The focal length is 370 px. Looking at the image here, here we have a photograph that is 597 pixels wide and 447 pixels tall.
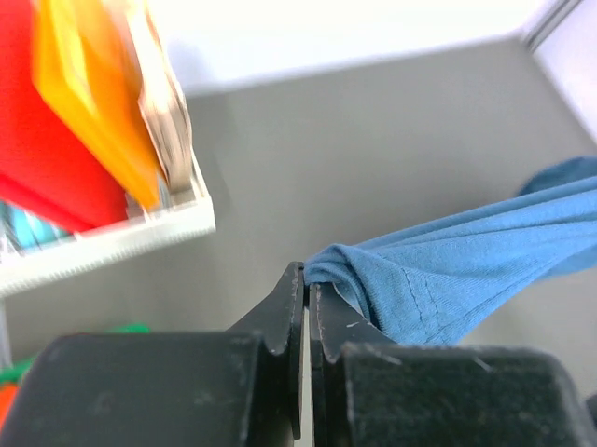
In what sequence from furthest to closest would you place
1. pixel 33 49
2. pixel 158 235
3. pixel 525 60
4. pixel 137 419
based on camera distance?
pixel 525 60 > pixel 158 235 > pixel 33 49 > pixel 137 419

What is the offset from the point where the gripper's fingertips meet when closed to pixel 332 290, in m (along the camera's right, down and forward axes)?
(0.008, 0.001, -0.039)

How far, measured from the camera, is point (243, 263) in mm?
554

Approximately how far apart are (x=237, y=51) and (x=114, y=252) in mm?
372

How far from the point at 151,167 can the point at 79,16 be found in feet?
0.57

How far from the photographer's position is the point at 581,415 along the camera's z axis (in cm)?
3.0

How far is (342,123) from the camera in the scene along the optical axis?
0.68 meters

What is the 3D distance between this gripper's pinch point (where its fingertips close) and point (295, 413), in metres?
0.08

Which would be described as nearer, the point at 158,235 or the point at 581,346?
the point at 158,235

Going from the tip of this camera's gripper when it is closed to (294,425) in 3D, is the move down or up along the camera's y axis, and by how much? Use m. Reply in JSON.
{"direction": "down", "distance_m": 0.023}

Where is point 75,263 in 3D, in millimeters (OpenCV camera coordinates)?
(-304, 52, 481)

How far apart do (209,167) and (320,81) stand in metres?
0.28

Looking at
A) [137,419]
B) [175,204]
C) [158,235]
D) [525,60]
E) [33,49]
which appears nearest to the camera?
[137,419]

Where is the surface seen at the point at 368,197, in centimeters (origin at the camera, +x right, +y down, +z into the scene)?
(11.3, -4.5, 63.1)

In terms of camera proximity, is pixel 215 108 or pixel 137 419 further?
pixel 215 108

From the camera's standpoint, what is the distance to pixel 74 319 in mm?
487

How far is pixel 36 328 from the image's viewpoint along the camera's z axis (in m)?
0.47

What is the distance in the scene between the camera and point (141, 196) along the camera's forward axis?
16.41 inches

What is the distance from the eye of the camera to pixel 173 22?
1.660ft

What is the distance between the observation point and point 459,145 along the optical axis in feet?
2.33

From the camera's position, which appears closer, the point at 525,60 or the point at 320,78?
the point at 320,78

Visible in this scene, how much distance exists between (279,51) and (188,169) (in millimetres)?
278

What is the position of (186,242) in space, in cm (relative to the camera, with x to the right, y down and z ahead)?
(-17.7, 2.8, 55.1)

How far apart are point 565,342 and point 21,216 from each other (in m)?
0.82

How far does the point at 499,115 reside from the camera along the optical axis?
0.76 m

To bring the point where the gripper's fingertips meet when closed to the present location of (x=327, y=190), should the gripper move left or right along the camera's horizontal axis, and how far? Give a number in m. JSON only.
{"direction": "right", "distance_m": 0.041}

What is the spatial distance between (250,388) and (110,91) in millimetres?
407
